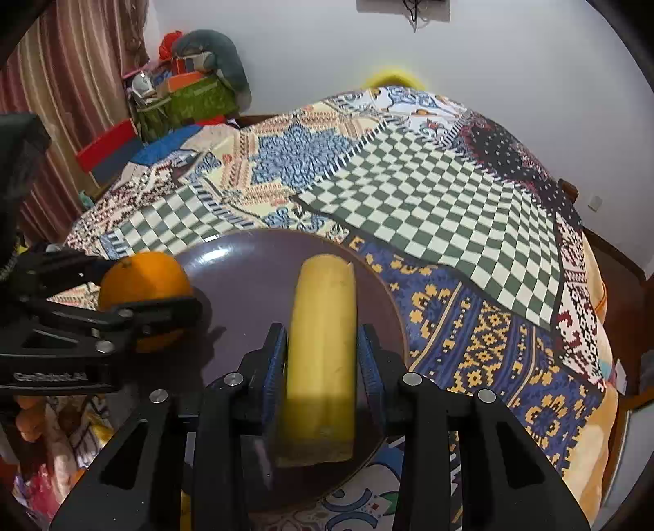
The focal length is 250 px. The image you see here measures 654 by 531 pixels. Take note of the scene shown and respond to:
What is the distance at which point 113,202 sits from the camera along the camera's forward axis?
25.4 centimetres

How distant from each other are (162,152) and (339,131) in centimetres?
74.0

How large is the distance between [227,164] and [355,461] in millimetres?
301

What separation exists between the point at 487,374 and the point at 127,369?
9.16 inches

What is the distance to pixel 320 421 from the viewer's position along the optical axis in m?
0.078

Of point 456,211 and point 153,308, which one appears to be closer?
point 153,308

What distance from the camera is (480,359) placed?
4.75 inches

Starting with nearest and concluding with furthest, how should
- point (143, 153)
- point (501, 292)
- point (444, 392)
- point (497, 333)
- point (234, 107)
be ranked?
point (444, 392)
point (497, 333)
point (501, 292)
point (143, 153)
point (234, 107)

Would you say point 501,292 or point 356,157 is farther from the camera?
point 356,157

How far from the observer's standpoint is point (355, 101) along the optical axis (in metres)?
0.321

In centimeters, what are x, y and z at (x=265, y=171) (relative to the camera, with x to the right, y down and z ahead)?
(-6.3, -11.5, 27.2)

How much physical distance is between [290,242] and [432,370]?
0.128m

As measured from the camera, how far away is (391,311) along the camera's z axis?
138 millimetres

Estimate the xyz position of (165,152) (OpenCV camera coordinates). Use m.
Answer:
(-0.542, -0.416, 0.698)

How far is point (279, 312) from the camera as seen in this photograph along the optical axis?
0.153m

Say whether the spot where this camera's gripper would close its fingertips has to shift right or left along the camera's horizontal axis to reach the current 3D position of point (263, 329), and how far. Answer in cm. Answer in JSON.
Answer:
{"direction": "left", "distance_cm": 3.5}

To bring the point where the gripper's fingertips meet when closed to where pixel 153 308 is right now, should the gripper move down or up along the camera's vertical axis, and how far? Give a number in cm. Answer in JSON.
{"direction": "up", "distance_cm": 1.8}

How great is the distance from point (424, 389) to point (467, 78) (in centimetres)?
124.8

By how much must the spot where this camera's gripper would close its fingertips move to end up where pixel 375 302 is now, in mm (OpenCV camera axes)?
(31, -18, 15)

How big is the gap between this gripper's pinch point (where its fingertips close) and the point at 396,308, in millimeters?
46

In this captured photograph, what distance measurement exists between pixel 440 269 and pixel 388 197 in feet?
0.304

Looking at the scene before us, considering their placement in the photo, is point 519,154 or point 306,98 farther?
point 306,98

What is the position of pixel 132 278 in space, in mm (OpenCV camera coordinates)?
(-105, 5, 114)

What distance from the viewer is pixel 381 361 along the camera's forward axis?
0.085 metres

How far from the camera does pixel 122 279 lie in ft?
0.373

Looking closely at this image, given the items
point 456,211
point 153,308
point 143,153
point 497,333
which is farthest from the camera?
point 143,153

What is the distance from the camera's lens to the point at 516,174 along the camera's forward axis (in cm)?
24.8
